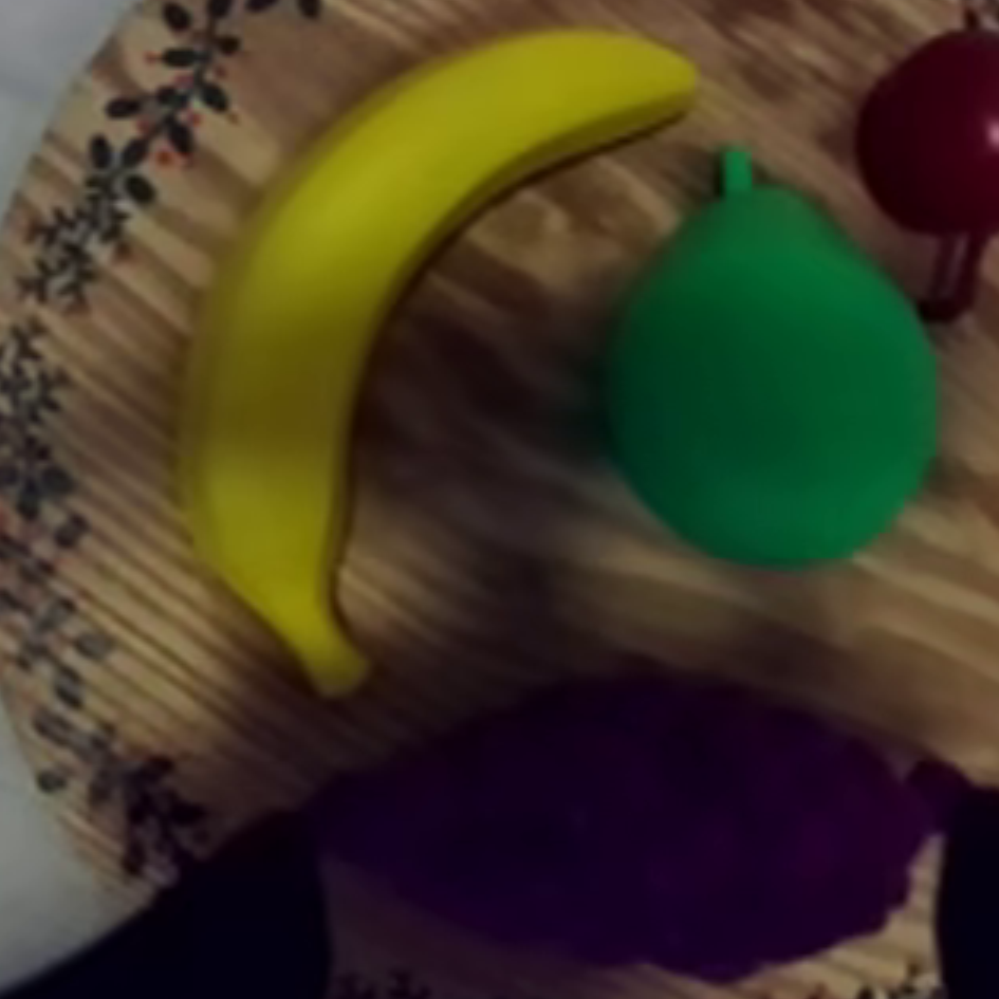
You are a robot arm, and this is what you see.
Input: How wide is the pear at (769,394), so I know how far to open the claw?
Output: 64 millimeters
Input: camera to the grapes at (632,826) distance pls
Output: 209 millimeters
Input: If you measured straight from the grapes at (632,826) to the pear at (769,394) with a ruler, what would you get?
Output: 79 millimeters
